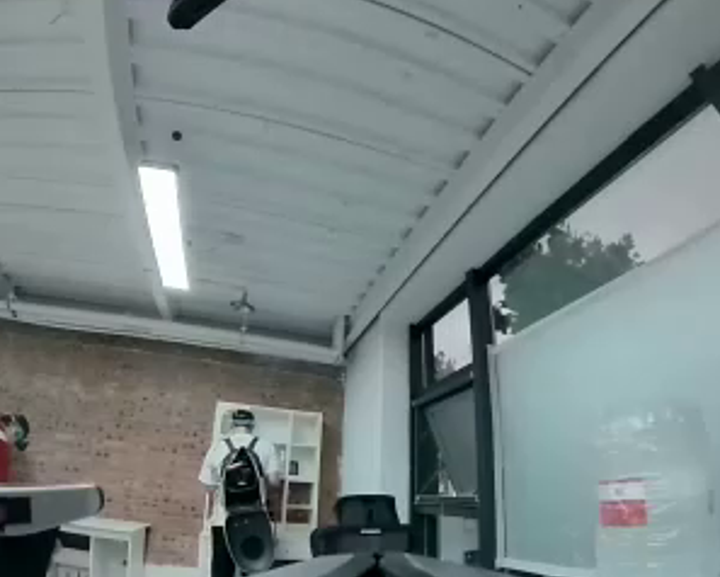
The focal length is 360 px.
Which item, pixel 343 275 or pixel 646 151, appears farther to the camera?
pixel 343 275

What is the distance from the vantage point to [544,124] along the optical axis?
1.597 metres

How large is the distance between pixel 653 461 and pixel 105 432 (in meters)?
4.041

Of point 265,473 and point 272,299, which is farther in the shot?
point 272,299

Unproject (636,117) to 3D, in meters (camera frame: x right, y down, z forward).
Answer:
(1.185, -0.818, 1.365)

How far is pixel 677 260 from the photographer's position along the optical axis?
45.00 inches

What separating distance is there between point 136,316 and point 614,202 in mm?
4094

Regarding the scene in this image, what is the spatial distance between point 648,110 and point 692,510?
1609 millimetres

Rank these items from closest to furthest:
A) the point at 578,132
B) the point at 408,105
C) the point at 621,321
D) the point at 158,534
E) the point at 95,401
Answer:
the point at 621,321
the point at 578,132
the point at 408,105
the point at 158,534
the point at 95,401

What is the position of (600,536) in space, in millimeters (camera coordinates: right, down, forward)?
(517, 506, 566)

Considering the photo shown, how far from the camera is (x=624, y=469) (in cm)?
57.0

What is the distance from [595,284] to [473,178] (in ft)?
2.814

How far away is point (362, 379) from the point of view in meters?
3.435

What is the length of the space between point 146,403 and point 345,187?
9.210ft

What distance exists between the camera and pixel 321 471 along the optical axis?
341.6cm

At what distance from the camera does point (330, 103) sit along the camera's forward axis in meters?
1.869

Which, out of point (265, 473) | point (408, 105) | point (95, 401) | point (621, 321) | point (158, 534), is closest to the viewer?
point (621, 321)

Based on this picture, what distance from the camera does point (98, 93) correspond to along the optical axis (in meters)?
1.550

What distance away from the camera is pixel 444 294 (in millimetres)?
2824

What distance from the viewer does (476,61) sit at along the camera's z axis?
1613 mm

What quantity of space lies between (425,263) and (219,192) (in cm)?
146.1

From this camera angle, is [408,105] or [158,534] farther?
[158,534]

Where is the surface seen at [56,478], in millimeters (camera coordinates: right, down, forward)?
(-2904, 1607, 2581)
